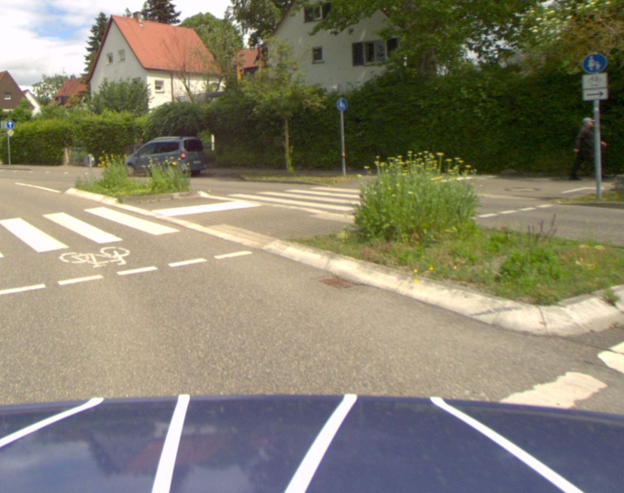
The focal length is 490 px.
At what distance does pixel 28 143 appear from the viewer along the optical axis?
3193 cm

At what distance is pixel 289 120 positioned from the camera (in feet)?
58.4

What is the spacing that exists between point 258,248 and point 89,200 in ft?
23.9

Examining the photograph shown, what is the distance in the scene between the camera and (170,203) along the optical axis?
12486 millimetres

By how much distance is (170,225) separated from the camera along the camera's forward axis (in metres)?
9.40

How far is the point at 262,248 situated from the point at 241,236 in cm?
92

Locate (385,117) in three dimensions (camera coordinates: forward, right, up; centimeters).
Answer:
(1859, 251, 468)

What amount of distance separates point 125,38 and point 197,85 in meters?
7.15

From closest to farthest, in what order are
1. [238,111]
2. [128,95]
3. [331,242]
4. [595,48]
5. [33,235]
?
1. [331,242]
2. [33,235]
3. [595,48]
4. [238,111]
5. [128,95]

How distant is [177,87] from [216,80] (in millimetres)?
4840

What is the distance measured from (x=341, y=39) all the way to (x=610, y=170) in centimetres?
1625

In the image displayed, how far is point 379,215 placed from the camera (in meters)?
6.84

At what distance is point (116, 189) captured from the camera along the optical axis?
1379cm

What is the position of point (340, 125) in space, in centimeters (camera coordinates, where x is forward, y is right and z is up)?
(1974, 99, 472)

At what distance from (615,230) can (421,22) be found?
32.2ft

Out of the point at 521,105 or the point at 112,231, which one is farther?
the point at 521,105

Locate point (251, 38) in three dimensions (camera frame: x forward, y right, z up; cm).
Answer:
(4208, -532, 1841)

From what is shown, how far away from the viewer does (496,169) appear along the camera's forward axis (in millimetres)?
17812

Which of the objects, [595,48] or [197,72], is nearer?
[595,48]

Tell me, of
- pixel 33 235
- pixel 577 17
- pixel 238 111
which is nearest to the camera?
pixel 33 235

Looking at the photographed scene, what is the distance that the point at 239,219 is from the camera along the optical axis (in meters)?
10.4

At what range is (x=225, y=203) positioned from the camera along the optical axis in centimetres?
1269

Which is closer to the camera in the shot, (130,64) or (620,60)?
(620,60)
